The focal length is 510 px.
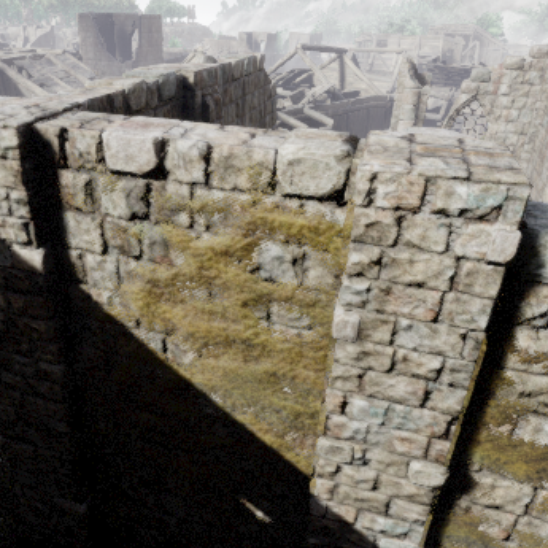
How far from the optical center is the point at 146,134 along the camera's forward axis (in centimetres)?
492

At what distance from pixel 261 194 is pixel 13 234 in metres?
2.92

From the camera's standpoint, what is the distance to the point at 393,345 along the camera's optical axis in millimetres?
4950

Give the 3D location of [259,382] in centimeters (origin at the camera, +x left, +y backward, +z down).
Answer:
(18, -590, 126)

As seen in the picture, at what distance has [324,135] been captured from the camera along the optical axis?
5032 mm

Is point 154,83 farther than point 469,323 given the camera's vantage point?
Yes

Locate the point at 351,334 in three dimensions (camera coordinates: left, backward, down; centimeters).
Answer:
(-73, -494, 58)

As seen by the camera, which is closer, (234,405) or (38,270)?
(38,270)

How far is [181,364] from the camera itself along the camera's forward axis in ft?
20.1

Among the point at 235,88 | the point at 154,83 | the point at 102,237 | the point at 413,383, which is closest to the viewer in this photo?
the point at 413,383

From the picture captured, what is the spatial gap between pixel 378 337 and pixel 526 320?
1325mm

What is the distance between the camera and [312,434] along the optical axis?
6061 millimetres

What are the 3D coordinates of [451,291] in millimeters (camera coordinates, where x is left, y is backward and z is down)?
(-1523, -4581, 156)

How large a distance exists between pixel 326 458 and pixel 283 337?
1463 mm

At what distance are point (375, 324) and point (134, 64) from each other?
5027cm

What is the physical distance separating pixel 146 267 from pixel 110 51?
5539cm

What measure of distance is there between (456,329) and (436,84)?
52.3 meters

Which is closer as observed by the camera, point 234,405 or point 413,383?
point 413,383

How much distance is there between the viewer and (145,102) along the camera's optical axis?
801 centimetres

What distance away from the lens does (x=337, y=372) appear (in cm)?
523

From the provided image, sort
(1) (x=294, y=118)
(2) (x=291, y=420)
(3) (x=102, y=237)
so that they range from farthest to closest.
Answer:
(1) (x=294, y=118)
(2) (x=291, y=420)
(3) (x=102, y=237)

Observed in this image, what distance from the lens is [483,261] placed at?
4.40m

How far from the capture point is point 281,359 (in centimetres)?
568
